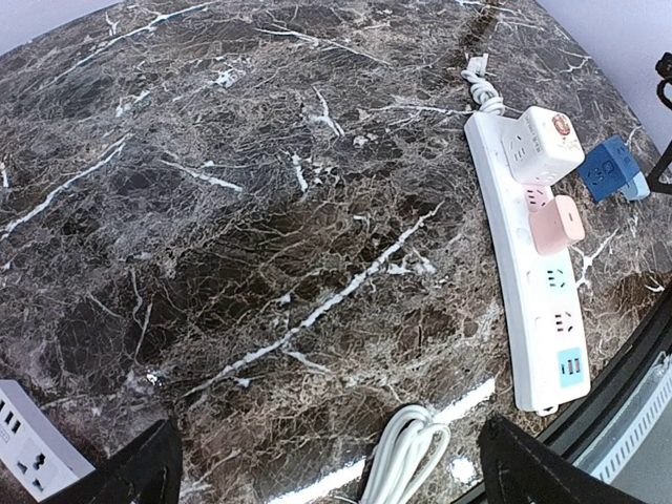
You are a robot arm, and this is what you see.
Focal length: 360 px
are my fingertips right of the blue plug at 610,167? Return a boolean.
False
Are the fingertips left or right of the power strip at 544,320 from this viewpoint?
Left.
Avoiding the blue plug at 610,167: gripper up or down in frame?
Down.
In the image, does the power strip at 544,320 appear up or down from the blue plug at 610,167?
Down.
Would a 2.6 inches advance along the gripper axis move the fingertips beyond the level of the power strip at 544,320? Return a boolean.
False
